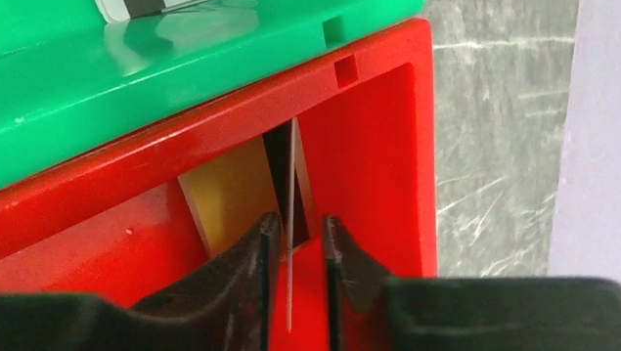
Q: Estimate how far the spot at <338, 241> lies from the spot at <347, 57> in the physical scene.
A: 4.7 centimeters.
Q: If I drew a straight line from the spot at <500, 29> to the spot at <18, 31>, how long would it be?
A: 27.5 centimeters.
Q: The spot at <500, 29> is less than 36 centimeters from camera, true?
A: Yes.
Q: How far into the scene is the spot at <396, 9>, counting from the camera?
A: 11.3 centimeters.
